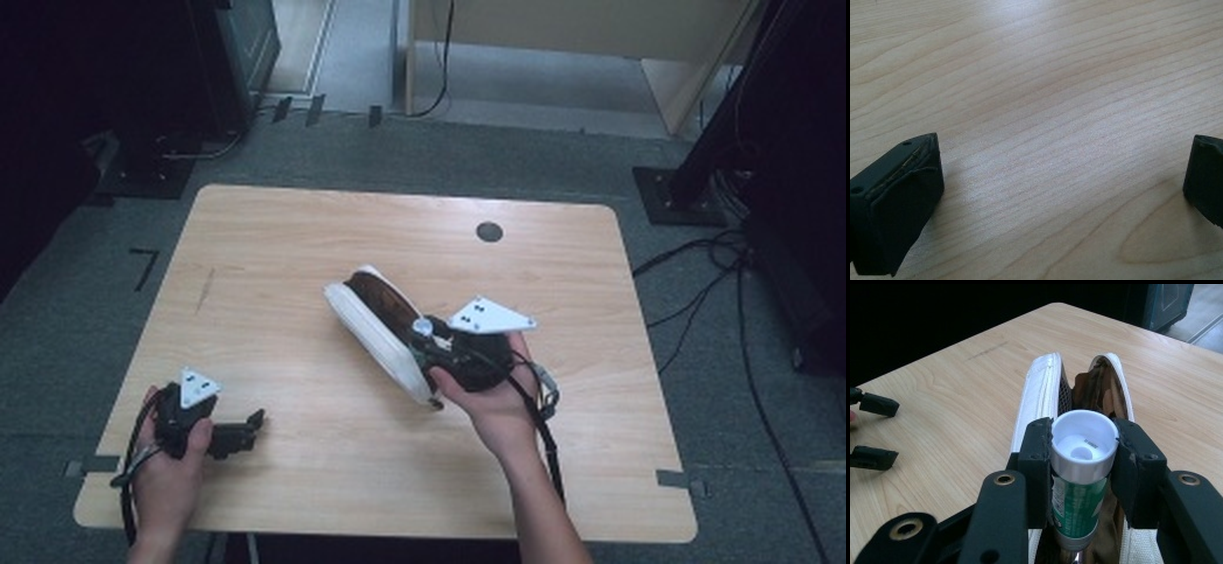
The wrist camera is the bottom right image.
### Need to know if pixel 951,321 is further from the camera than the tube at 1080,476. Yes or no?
yes

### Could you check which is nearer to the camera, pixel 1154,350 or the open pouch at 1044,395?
open pouch at 1044,395

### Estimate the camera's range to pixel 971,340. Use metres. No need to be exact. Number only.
0.50

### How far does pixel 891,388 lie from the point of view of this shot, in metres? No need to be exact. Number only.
0.42

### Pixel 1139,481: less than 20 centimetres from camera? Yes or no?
yes

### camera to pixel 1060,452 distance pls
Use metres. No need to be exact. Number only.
0.09

